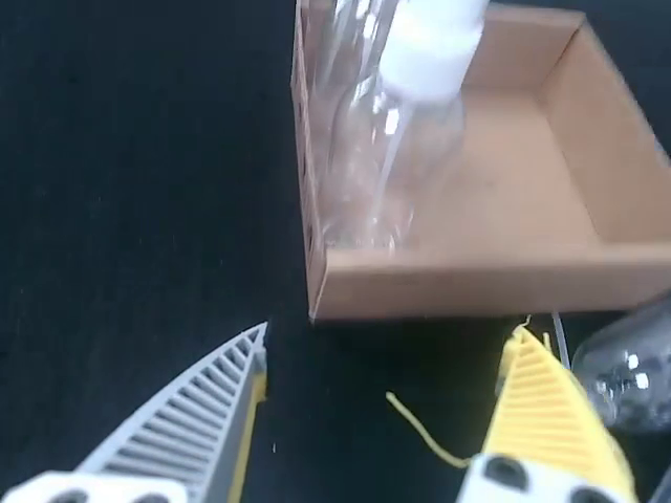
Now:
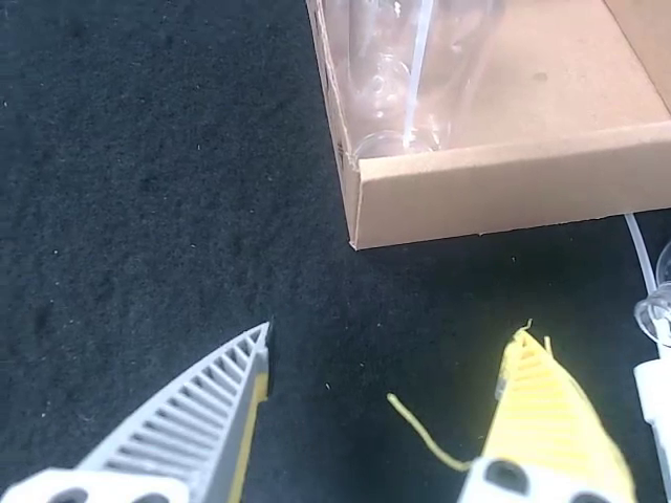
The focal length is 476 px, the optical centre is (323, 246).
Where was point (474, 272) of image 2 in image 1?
[418, 353]
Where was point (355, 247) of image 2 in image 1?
[313, 318]
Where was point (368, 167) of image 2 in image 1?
[334, 256]
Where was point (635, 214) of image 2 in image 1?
[560, 314]
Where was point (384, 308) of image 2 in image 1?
[334, 379]
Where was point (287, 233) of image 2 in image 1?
[250, 296]
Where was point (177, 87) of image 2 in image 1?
[160, 142]
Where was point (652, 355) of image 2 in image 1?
hidden
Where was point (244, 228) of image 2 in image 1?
[209, 288]
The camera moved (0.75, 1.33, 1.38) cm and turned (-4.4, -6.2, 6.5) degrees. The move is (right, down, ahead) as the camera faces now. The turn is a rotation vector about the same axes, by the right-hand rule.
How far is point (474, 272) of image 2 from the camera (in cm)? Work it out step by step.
Match in image 1: (418, 353)
Lens distortion: small
Corrected for the turn = (418, 353) rotated by (4.4, 6.2, -6.5) degrees = (481, 303)
Shift in y = 303 - 272 = 31 px
Pixels from centre = 303 - 246 = 57 px
Depth = (focal length × move down - pixels from centre × move ahead) / shift = (476 × 1.33 - 57 × 1.38) / 31 = (633.08 - 78.66) / 31 = 554.42 / 31 = 17.9 cm
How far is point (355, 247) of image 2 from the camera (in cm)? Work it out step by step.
Match in image 1: (313, 318)
Lens distortion: small
Corrected for the turn = (313, 318) rotated by (4.4, 6.2, -6.5) degrees = (371, 279)
Shift in y = 279 - 247 = 32 px
Pixels from centre = 279 - 246 = 33 px
Depth = (focal length × move down - pixels from centre × move ahead) / shift = (476 × 1.33 - 33 × 1.38) / 32 = (633.08 - 45.54) / 32 = 587.54 / 32 = 18.4 cm
